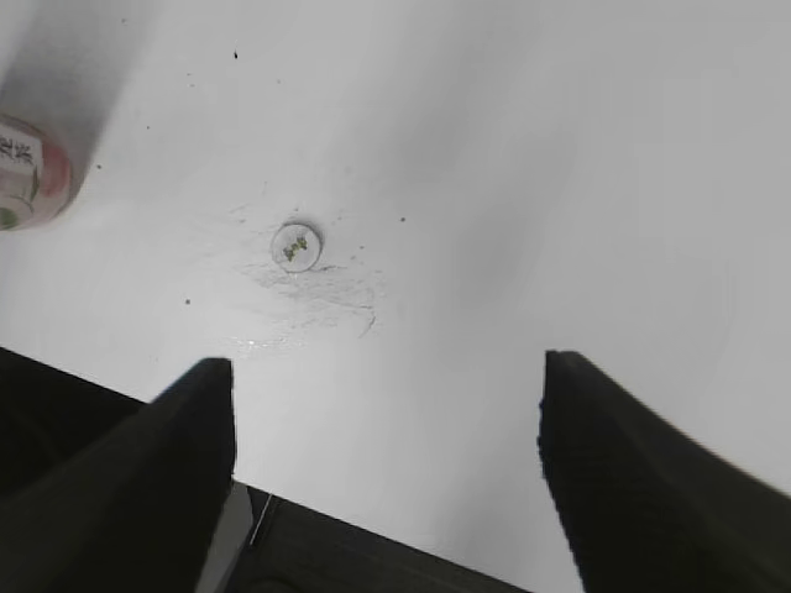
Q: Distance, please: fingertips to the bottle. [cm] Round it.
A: The gap is 28 centimeters.
